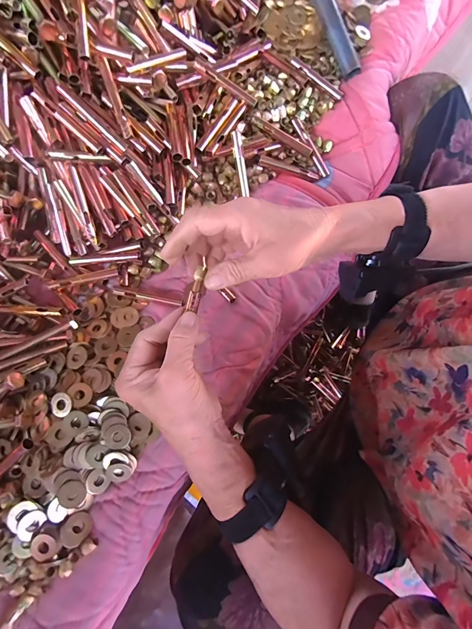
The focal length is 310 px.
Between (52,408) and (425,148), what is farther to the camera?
(425,148)

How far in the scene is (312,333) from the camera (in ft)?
2.455

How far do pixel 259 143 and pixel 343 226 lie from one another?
0.199 m

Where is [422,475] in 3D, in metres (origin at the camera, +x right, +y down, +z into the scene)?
(0.156, 0.135, 0.261)

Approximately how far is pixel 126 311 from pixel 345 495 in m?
0.330

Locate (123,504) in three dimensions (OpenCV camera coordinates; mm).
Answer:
(-112, 191, 312)

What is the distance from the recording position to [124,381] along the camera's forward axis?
0.820 ft

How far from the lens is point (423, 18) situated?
46.1cm

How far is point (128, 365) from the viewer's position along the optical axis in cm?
25.4

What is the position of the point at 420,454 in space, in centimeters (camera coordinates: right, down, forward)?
(16.1, 12.2, 27.0)

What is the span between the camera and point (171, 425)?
0.793 ft

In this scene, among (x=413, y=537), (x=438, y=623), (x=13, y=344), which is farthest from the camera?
(x=13, y=344)

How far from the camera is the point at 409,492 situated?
0.266 m

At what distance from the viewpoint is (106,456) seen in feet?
1.029

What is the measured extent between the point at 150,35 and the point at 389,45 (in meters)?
0.327

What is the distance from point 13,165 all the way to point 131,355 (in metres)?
0.286

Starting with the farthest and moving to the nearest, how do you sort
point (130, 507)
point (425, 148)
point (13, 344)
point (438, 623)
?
1. point (425, 148)
2. point (13, 344)
3. point (130, 507)
4. point (438, 623)

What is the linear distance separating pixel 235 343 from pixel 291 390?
0.412m

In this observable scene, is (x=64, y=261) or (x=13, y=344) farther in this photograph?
(x=64, y=261)

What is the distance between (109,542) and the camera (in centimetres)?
30.1

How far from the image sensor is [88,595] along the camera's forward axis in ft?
0.961

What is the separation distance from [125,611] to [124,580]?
1.114 ft

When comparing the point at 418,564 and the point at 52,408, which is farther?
the point at 52,408
